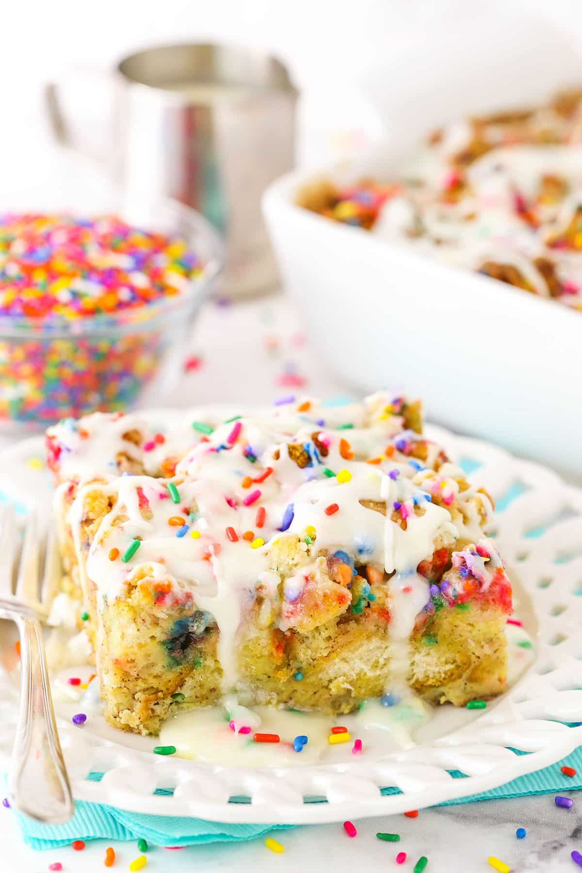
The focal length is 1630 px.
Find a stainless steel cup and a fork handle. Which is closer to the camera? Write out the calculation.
Stainless steel cup: pixel (202, 142), depth ≈ 61.4 cm
Fork handle: pixel (39, 737), depth ≈ 36.2 cm
Depths: 36.2 < 61.4
Closer: fork handle
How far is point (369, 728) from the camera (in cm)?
39.3
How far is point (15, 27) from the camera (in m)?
0.852
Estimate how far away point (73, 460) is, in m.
0.426
